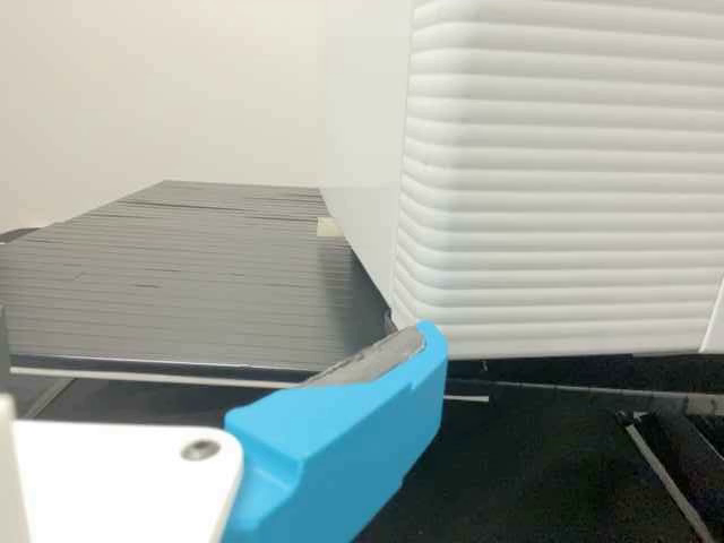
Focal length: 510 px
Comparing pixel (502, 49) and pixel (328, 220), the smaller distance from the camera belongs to pixel (502, 49).
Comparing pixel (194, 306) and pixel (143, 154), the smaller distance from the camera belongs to pixel (194, 306).
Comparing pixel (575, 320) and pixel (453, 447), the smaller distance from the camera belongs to pixel (575, 320).
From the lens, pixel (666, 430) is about 44.9 centimetres away.
